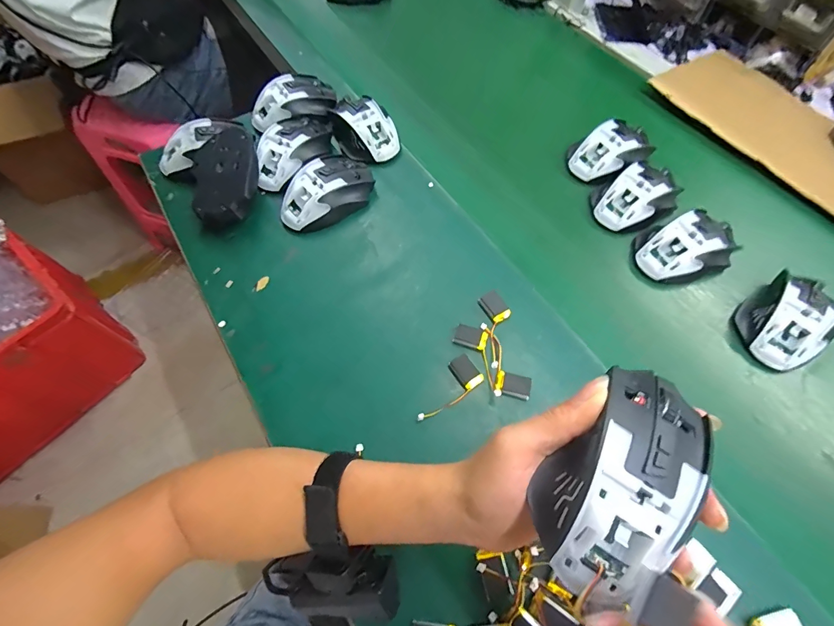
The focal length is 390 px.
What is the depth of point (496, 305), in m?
0.393
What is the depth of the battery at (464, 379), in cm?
36.1
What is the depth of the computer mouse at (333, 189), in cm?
45.3
